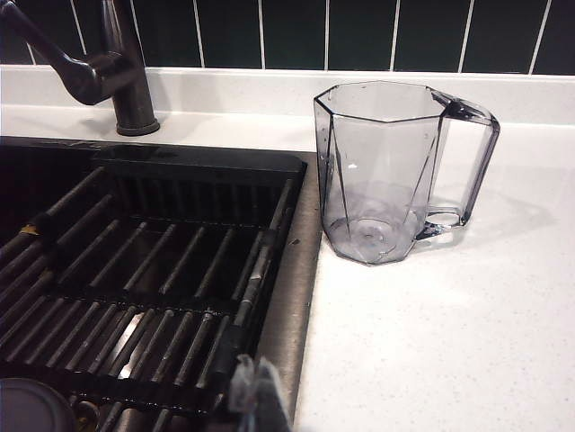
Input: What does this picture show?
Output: A clear, faceted plastic-looking pitcher stands on a white counter beside a sink with a black rack in it and a dark faucet behind.
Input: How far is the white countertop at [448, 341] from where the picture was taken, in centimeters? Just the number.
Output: 21.7
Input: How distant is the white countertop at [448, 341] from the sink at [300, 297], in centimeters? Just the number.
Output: 8.3
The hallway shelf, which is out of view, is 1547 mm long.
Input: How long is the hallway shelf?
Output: The hallway shelf is 1547 mm long.
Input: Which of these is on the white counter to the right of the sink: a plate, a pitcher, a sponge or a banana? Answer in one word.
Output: Pitcher
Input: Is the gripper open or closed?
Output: It can't be told for sure, because only a blurry part at the bottom edge is in view.
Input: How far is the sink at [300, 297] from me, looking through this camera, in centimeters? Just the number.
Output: 24.0
